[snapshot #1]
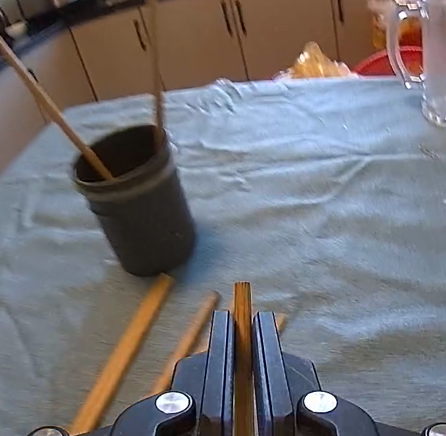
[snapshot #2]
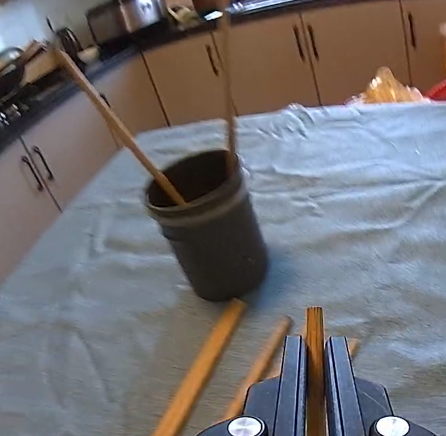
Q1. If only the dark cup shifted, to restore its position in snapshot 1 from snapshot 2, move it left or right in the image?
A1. Left.

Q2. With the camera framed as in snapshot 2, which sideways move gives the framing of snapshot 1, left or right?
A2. Right.

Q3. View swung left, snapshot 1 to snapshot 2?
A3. Yes.

